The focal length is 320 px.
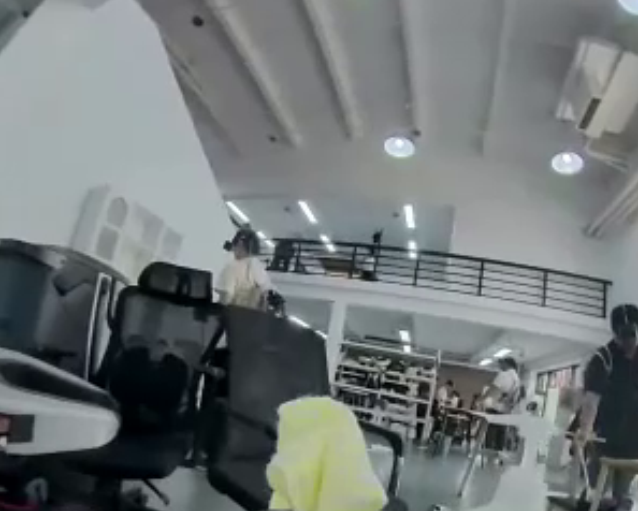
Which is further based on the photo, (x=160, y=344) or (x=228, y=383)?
(x=160, y=344)

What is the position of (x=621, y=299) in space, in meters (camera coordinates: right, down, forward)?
(5.237, 0.417, 4.368)

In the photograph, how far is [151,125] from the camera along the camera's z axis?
299.9cm

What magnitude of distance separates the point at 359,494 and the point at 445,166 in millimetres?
7052

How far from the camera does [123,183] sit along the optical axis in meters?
2.713

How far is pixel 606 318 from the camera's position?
15.356ft

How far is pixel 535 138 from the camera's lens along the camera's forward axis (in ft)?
17.528

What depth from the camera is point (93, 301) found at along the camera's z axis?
1.229m

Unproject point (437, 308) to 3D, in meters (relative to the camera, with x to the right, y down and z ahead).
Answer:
(2.150, 0.893, 5.632)

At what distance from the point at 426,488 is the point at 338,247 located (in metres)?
5.161

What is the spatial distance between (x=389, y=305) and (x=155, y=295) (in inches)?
197.00

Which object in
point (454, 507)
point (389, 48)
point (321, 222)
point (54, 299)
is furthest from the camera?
point (321, 222)

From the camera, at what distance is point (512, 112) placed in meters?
5.146

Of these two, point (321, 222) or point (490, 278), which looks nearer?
point (490, 278)

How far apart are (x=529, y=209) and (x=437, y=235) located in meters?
1.893

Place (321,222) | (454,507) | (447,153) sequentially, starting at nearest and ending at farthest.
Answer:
(454,507)
(447,153)
(321,222)

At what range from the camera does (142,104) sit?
2877 mm

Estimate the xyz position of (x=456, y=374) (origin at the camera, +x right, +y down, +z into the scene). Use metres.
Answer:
(2.873, 2.360, 6.030)

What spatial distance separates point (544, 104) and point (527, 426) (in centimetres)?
633.0

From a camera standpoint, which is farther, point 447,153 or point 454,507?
point 447,153

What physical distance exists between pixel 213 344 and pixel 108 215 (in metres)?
1.773

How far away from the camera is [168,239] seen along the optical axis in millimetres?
3092

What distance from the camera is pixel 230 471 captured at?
2.580 ft
